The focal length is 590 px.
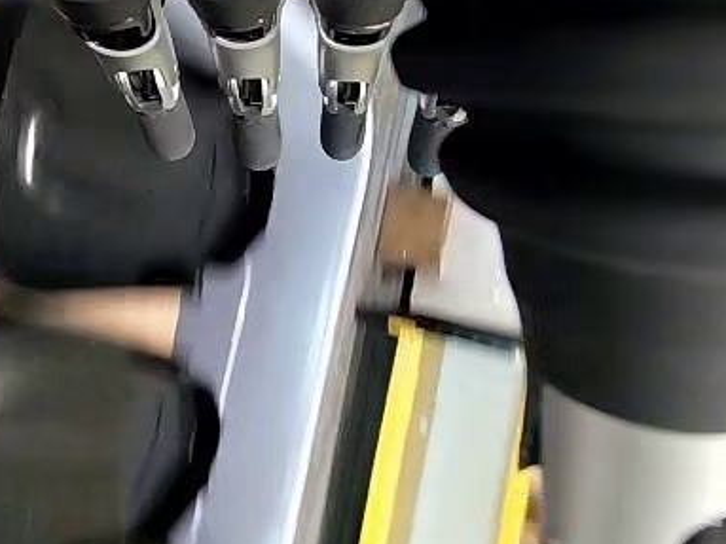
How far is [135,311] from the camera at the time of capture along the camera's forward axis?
39.1 cm

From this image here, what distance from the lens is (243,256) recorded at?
51.9 centimetres

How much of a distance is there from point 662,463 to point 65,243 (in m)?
0.32

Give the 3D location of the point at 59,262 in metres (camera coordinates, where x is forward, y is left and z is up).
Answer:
(0.309, 0.167, 0.005)

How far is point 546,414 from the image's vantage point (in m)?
0.07

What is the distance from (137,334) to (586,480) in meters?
0.38

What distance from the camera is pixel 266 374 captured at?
0.52 meters

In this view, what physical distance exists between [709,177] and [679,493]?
0.110 ft

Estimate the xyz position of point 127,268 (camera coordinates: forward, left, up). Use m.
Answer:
(0.371, 0.153, 0.002)

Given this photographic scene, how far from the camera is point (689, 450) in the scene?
0.206 feet

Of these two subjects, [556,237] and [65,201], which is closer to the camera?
[556,237]

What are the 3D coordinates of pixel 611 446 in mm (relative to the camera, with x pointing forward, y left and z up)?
(66, -26, -18)

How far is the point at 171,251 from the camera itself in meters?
0.41

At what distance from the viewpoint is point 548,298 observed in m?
0.06

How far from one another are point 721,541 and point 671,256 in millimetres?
35

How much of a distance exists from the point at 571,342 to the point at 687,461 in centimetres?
1.6

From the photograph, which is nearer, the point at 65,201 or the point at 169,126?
the point at 169,126

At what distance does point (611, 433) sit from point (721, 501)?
0.01 metres

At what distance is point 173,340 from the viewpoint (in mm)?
438

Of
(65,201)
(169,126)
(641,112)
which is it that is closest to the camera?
(641,112)

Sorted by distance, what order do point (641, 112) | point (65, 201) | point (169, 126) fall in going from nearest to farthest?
1. point (641, 112)
2. point (169, 126)
3. point (65, 201)

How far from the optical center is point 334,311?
53.2 cm
